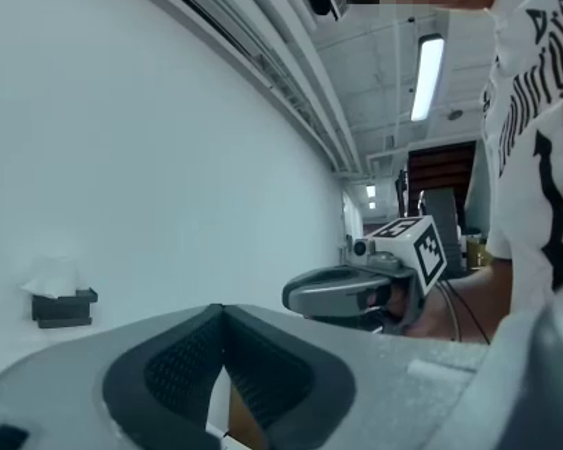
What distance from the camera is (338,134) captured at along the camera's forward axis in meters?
2.589

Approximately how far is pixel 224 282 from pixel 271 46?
1569mm

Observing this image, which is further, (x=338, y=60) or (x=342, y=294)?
(x=338, y=60)

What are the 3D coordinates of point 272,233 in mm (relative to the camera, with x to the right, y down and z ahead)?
(-64, 66, 1544)

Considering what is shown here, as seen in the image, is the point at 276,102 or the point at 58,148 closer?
the point at 58,148

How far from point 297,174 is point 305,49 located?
1.147 metres

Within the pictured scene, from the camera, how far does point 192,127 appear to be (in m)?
0.850

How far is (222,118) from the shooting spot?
3.487 ft

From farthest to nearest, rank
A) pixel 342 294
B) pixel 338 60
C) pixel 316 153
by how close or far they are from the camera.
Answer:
pixel 316 153, pixel 338 60, pixel 342 294

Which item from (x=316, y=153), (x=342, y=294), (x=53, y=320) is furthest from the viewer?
(x=316, y=153)

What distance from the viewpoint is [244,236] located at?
121.2cm

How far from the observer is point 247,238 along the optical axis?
124.4cm

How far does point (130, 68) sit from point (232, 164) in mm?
715

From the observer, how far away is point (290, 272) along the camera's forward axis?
1830 mm

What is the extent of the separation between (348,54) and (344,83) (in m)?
0.402

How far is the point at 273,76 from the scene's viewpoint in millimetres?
1516

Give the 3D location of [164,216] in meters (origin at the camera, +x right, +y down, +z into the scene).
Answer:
(-0.443, -0.029, 0.711)

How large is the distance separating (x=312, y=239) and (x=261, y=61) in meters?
1.843

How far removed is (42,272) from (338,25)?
2248mm

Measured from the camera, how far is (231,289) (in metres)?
1.079

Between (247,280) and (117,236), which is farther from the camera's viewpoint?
(247,280)

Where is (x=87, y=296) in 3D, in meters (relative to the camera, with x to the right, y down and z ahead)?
(-0.498, 0.210, 0.389)

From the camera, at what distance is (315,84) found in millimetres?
1836
